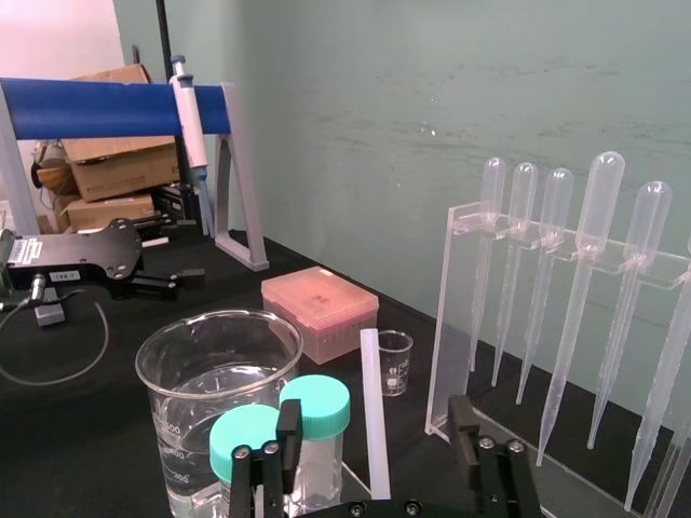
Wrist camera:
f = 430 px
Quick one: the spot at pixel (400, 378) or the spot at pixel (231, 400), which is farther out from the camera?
spot at pixel (400, 378)
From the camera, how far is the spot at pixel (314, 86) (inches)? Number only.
40.2
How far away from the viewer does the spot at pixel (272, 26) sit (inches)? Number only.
43.2
